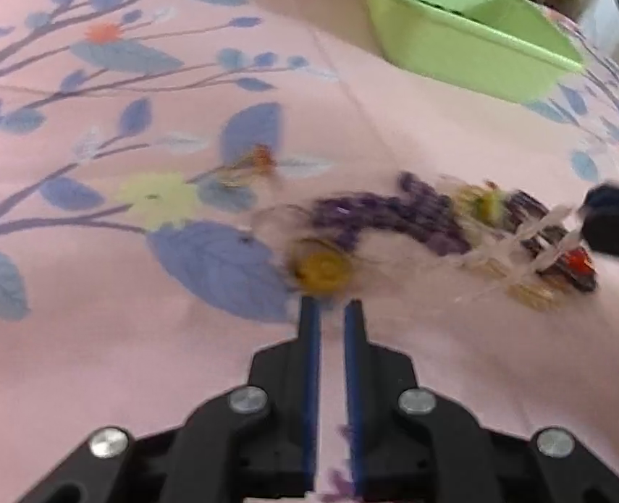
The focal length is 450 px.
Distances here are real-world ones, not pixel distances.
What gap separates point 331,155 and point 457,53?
13.0 cm

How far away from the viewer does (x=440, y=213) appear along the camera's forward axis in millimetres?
202

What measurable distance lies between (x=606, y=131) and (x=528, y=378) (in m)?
0.283

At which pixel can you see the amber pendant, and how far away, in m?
[322,271], 0.162 m

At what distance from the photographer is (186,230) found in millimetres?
164

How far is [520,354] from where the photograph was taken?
16.9cm

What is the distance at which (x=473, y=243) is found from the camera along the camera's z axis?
198 millimetres

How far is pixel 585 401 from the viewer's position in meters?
0.162

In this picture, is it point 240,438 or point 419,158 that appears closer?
point 240,438

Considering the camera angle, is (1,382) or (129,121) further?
(129,121)

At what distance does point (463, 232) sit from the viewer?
200mm

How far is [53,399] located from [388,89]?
240 mm

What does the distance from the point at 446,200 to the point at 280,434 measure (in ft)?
0.528

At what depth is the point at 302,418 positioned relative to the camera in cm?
8.0

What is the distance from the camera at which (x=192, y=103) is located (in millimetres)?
205

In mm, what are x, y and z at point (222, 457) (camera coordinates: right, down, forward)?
(-14, 34, 67)

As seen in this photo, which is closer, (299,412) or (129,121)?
(299,412)

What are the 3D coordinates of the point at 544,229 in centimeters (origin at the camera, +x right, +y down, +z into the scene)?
(12.4, -1.0, 21.3)
